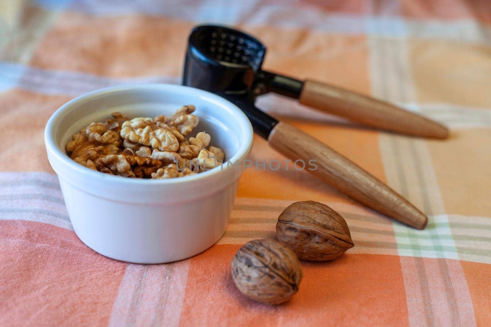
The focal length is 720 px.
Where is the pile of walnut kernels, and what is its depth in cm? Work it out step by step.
Location: (146, 146)
Endpoints: (67, 145), (224, 154)
Span in pixels = sqrt((224 - 67)**2 + (154 - 145)**2) = 157 px
True span ~ 7.8 cm
Depth = focal length * true span / span in pixels = 720 * 7.8 / 157 = 35.8 cm
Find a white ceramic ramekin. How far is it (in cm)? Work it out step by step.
Location: (150, 201)
Endpoints: (60, 184), (241, 172)
Span in pixels = sqrt((241 - 60)**2 + (184 - 172)**2) = 181 px
True span ~ 8.5 cm
Depth = focal length * true span / span in pixels = 720 * 8.5 / 181 = 33.8 cm
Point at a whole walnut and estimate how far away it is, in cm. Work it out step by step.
Location: (313, 231)
Endpoints: (278, 218), (352, 246)
Span in pixels = sqrt((352 - 278)**2 + (246 - 218)**2) = 79 px
True span ~ 3.8 cm
Depth = focal length * true span / span in pixels = 720 * 3.8 / 79 = 34.6 cm
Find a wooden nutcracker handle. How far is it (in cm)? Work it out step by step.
Location: (344, 175)
Endpoints: (272, 131), (425, 225)
Span in pixels = sqrt((425 - 272)**2 + (225 - 131)**2) = 180 px
True span ~ 9.8 cm
Depth = focal length * true span / span in pixels = 720 * 9.8 / 180 = 39.2 cm
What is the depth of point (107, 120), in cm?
37.1
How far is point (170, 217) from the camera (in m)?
0.327
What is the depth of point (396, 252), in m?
0.368
